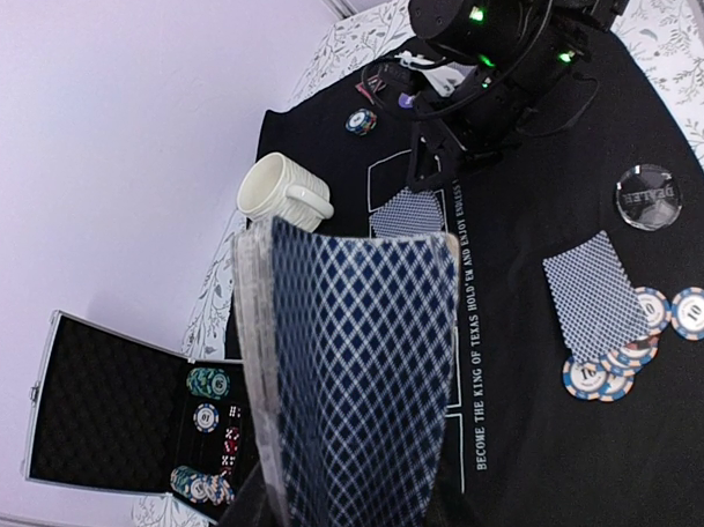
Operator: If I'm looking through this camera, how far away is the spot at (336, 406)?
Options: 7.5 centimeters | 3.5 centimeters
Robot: 7.5 centimeters
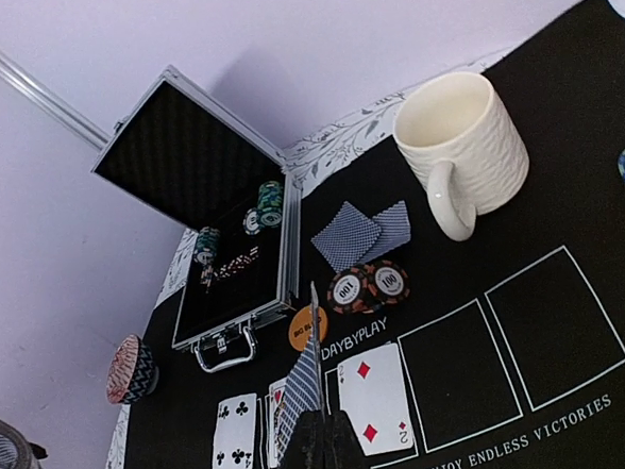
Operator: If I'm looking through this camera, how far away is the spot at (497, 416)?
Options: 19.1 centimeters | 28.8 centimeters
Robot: 19.1 centimeters
